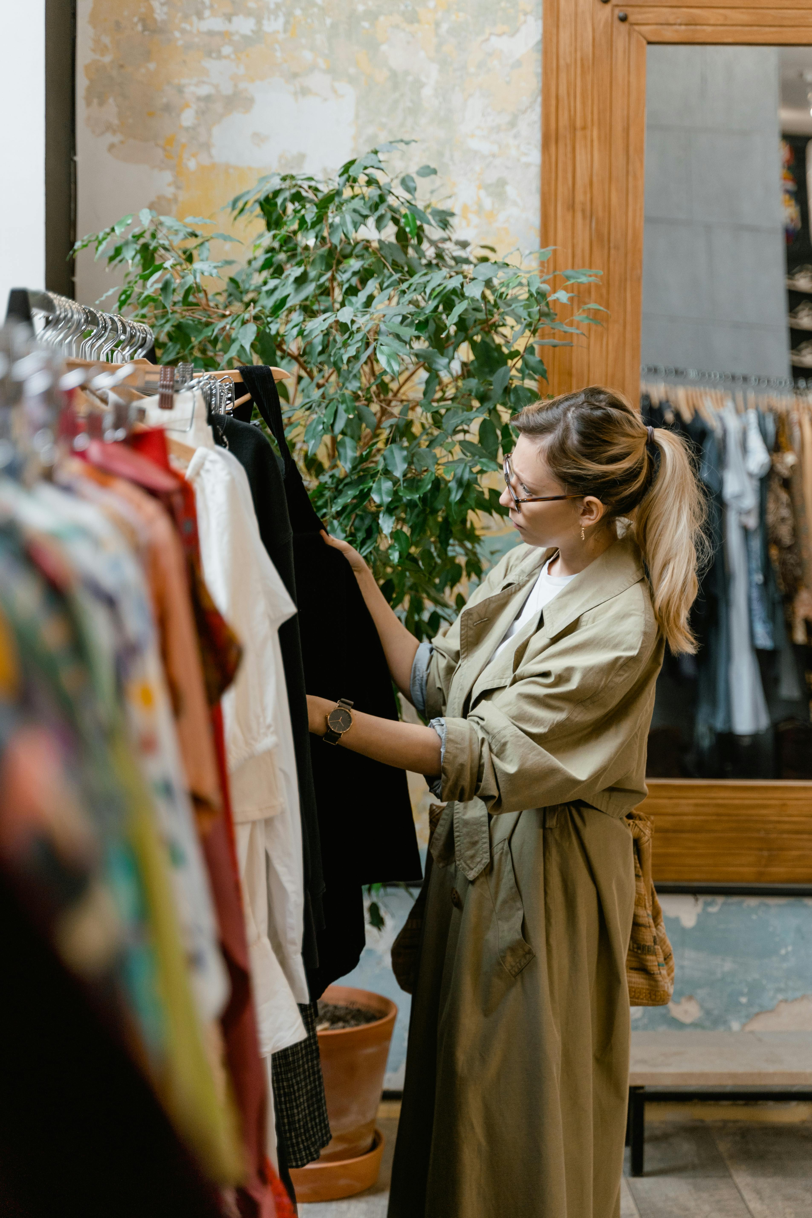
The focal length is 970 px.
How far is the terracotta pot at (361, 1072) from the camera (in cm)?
213.7
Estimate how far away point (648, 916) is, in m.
1.759
